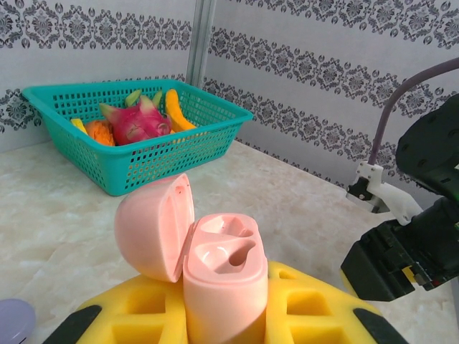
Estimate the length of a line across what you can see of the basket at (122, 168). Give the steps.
Real size ≈ 34.1 cm
Opposite edges: (53, 142), (238, 131)
Apparent size = √((238 − 53)² + (142 − 131)²) = 185 px
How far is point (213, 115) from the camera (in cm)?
64.5
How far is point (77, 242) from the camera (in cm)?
34.9
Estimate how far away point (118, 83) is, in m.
0.589
